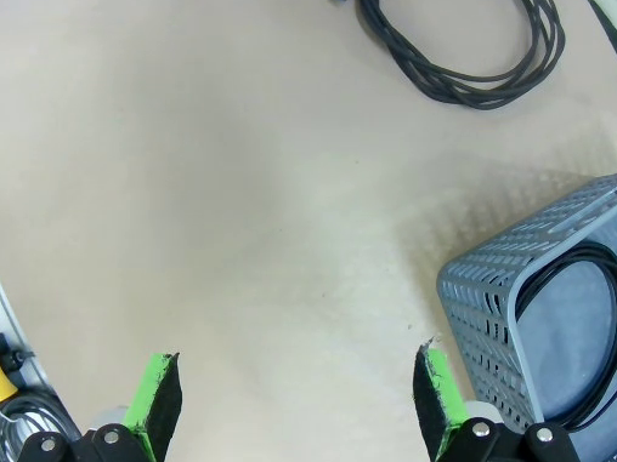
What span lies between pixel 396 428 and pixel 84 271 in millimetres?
272

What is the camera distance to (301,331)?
314 millimetres

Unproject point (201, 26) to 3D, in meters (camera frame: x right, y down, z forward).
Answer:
(-0.081, -0.157, 0.304)

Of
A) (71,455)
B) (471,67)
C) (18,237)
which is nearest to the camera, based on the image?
(71,455)

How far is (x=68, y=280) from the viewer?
11.75 inches

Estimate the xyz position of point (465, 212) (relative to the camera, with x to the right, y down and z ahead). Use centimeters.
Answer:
(12.1, -1.4, 32.4)

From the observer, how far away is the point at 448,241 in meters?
0.323

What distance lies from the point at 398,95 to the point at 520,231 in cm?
13.5

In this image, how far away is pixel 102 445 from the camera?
0.265 feet

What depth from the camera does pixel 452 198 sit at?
323 millimetres

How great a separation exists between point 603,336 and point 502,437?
1.113 feet

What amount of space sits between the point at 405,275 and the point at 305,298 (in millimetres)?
76

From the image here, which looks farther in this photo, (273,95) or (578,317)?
(578,317)

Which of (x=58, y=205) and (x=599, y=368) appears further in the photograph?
(x=599, y=368)

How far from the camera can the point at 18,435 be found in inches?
16.72

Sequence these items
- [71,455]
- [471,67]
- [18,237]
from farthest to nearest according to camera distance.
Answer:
[471,67]
[18,237]
[71,455]

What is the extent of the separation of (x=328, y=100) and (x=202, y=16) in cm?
11.8

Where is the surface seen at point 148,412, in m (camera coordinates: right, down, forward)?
(-0.039, 0.044, 0.096)

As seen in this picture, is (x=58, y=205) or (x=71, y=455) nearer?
(x=71, y=455)

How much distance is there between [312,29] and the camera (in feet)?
1.020

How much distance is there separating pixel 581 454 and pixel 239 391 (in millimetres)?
339

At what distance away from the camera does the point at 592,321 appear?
33.4cm

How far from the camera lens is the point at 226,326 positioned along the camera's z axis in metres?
0.310
